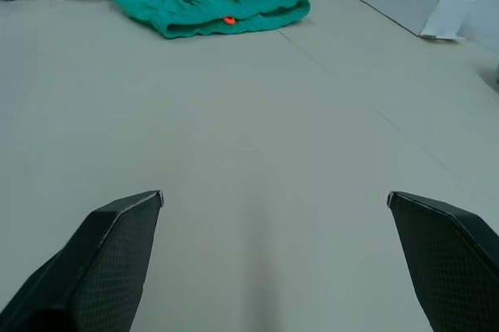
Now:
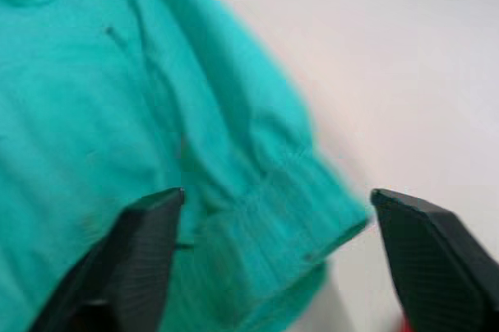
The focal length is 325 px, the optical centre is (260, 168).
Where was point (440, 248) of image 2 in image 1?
on the gripper
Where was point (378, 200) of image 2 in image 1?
on the gripper
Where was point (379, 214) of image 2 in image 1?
on the gripper
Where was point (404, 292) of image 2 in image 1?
on the gripper
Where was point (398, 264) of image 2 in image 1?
on the gripper
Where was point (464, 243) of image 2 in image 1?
on the gripper
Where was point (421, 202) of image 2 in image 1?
on the gripper
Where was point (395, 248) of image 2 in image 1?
on the gripper
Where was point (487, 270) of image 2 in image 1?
on the gripper
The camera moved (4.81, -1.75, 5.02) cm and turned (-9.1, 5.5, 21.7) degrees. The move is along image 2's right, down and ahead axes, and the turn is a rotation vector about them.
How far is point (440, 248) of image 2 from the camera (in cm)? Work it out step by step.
Match in image 1: it moves with the camera, so can't triangulate
Depth by eye: about 6.7 cm
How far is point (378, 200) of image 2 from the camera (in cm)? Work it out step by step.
Match in image 1: it moves with the camera, so can't triangulate
Depth by eye: about 9.6 cm
